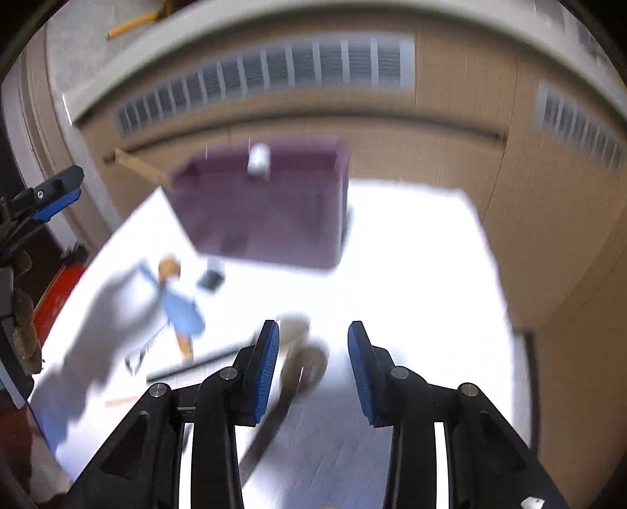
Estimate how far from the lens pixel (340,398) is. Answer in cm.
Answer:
Maybe 15.6cm.
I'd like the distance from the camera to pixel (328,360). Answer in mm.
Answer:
Somewhere near 178mm.
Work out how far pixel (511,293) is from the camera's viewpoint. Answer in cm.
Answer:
The depth is 42.8cm.
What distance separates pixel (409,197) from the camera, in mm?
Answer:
Somewhere near 315mm.
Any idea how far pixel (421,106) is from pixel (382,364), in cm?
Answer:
Roughly 31.4cm in a straight line.
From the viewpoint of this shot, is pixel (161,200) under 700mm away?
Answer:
Yes.
